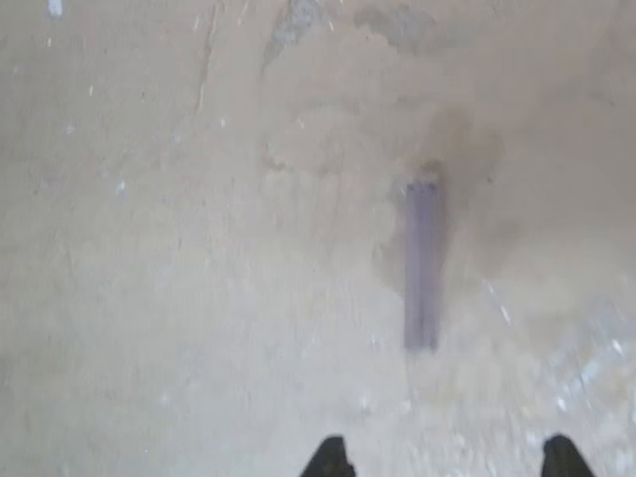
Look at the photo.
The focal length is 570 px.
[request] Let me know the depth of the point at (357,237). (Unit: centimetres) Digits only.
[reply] 19
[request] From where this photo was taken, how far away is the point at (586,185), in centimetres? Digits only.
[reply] 16
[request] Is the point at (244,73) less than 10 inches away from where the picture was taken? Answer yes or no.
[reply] yes
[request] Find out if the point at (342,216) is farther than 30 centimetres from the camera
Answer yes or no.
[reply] no
